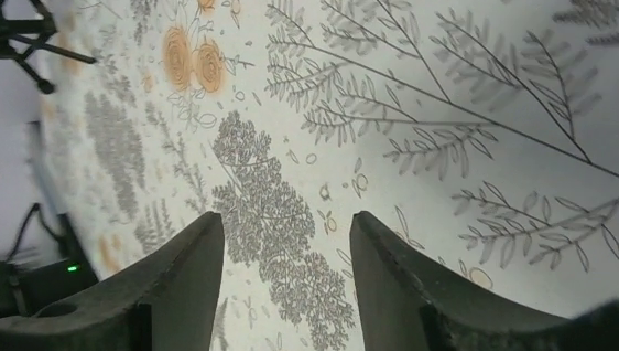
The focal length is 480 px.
| Distance (the point at [477, 167], the point at [58, 112]) (inches) | 21.4 |
| Distance (the point at [460, 187], the point at [145, 65]) (inches) | 10.0 |
| Distance (the point at [56, 119], the point at [551, 267]) (inches) | 23.2 |
| camera-to-point at [477, 167] distance (inches) | 5.8 |
| depth reading for the point at [58, 112] (inches) | 21.8 |
| viewer distance to the point at [56, 119] (inches) | 22.7 |
